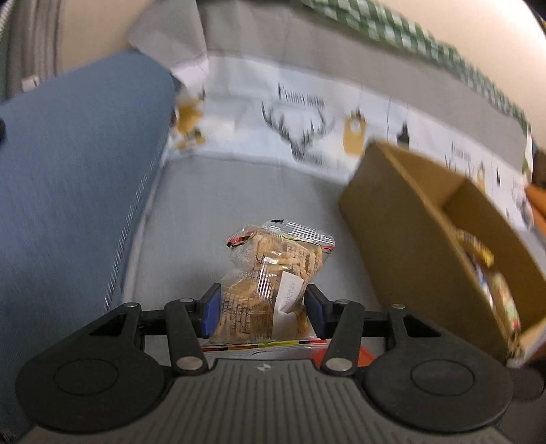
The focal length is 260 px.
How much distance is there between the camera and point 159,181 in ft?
1.183

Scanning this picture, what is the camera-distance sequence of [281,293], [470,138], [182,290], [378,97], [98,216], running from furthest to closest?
[470,138], [378,97], [182,290], [98,216], [281,293]

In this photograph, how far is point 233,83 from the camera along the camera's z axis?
1.559ft

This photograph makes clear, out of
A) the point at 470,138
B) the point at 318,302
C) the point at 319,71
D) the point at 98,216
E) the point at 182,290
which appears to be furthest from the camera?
the point at 470,138

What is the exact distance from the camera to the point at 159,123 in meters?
0.319

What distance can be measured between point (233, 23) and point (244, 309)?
55.4 centimetres

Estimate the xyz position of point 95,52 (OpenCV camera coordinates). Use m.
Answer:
(-0.523, -0.541, 0.500)

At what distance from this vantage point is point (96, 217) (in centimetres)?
15.1

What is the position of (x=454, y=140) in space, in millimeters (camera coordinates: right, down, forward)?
(637, -298, 644)

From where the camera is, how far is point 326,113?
0.561 m

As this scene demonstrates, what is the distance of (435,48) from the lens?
0.482m

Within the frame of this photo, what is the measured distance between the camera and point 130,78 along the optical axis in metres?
0.258

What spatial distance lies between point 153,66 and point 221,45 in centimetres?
17.4

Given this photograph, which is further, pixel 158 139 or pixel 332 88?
pixel 332 88

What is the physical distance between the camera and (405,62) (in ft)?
1.665

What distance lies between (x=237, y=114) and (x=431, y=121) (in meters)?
0.586

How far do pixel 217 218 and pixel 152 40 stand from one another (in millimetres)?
389

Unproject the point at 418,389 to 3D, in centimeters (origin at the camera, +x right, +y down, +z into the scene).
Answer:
(3.8, 4.0, 4.5)

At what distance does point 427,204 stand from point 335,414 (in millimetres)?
259

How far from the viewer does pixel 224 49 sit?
0.429 metres

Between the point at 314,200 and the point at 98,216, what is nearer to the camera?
the point at 98,216

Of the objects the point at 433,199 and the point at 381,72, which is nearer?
the point at 433,199

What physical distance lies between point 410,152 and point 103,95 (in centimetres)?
44.0
